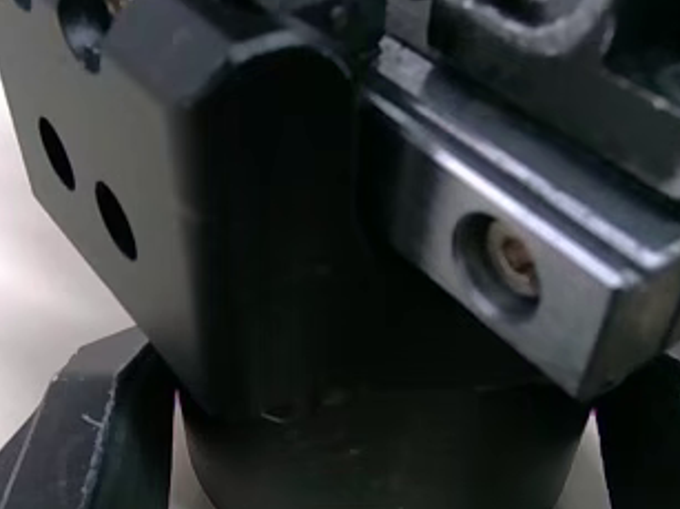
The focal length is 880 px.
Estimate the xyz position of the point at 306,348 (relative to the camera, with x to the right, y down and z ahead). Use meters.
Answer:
(-0.003, 0.007, 0.065)

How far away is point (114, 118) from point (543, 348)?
0.108 feet

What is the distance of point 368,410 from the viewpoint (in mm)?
73

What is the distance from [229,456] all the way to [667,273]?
4.7 centimetres

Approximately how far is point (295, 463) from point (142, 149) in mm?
34

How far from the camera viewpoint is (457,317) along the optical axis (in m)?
0.065

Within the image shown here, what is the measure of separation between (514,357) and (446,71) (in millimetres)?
24

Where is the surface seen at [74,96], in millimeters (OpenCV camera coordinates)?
(-20, -12, 65)

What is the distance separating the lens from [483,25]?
0.189 feet

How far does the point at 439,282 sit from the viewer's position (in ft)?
0.190

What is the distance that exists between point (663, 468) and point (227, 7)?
0.052 metres

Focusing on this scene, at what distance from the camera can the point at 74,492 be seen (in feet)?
0.202

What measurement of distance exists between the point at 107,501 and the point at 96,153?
2.6 centimetres

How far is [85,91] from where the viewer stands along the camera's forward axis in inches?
2.48

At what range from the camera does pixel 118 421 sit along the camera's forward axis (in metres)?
0.069

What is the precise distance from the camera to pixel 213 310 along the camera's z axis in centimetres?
6.1

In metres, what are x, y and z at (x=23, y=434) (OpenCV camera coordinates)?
(-0.025, 0.014, 0.068)

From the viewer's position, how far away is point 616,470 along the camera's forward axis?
82mm
